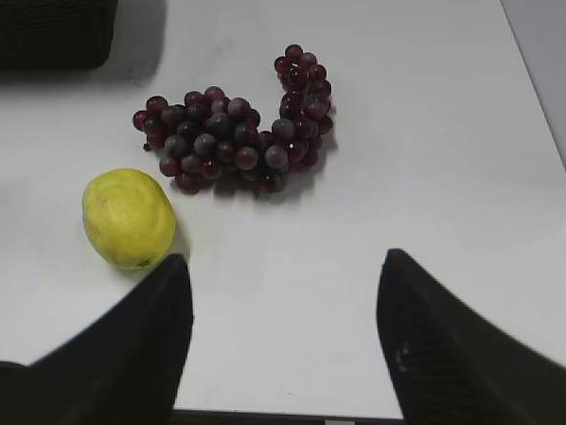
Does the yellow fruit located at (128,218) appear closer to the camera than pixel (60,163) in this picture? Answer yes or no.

yes

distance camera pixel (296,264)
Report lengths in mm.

Roughly 361 mm from the viewpoint.

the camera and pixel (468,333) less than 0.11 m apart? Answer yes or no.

yes

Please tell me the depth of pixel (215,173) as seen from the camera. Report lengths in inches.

Looks like 14.7 in.

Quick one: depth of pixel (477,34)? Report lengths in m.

About 0.513 m.

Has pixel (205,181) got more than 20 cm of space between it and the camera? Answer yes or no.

yes

